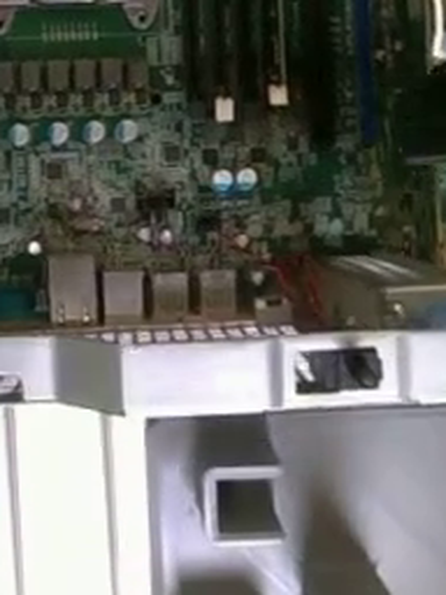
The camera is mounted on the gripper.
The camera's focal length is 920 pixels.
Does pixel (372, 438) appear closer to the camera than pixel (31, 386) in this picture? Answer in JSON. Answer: {"result": false}
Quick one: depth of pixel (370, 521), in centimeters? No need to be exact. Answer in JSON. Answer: {"result_cm": 39}
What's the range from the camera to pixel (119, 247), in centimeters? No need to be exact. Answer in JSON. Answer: {"result_cm": 36}
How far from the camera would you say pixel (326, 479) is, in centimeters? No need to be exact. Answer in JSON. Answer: {"result_cm": 39}
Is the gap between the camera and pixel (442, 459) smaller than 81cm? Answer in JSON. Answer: {"result": true}
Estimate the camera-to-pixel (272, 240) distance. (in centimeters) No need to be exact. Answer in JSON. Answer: {"result_cm": 37}
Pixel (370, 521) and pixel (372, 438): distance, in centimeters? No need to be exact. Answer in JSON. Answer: {"result_cm": 3}
